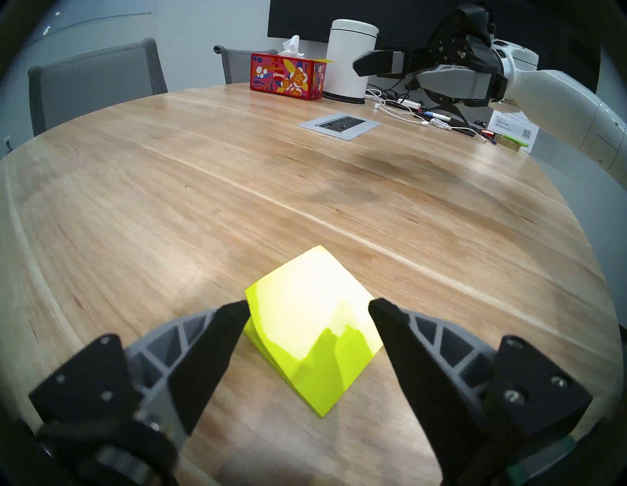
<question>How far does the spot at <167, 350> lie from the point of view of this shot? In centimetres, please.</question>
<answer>7.7</answer>
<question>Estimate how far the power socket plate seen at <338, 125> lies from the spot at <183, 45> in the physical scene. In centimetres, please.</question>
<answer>191.1</answer>
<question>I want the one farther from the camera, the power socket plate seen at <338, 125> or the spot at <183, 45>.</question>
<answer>spot at <183, 45></answer>
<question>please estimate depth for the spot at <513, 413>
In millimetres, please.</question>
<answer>42</answer>
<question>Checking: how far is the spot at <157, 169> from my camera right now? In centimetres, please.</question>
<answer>27.1</answer>
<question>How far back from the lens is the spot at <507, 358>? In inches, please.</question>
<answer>2.3</answer>
